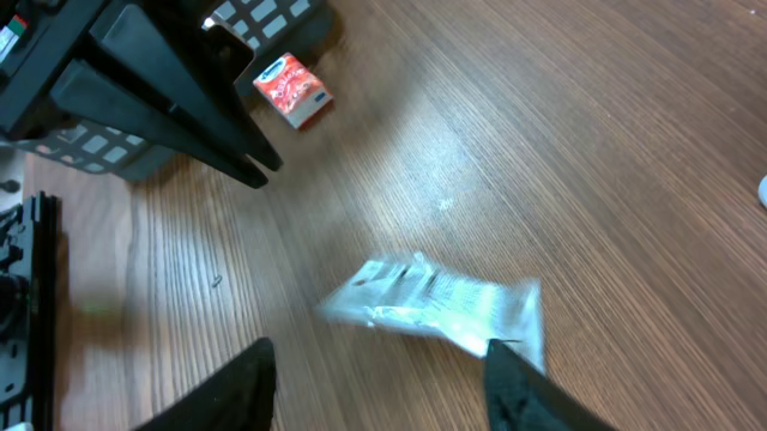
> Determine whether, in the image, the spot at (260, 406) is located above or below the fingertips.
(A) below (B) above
(A) below
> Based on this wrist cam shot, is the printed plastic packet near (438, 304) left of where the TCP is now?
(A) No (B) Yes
(A) No
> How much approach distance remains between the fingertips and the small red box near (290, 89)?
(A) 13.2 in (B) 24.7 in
(A) 13.2 in
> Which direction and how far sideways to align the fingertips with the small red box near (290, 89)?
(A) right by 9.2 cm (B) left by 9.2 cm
(B) left by 9.2 cm
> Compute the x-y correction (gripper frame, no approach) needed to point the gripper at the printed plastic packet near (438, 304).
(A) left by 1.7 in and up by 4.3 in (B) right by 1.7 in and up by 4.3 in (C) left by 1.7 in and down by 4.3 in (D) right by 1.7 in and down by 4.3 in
(D) right by 1.7 in and down by 4.3 in
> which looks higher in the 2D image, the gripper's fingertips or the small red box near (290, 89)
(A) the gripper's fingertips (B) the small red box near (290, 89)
(B) the small red box near (290, 89)
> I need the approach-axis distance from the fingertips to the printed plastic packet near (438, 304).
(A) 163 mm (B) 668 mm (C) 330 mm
(A) 163 mm
